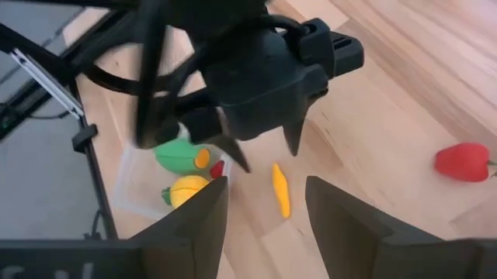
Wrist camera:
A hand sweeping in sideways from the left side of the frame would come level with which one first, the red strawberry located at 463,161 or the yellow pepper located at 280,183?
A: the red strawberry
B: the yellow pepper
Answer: B
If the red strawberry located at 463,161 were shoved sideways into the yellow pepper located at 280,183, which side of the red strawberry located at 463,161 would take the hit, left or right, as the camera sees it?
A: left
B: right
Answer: A
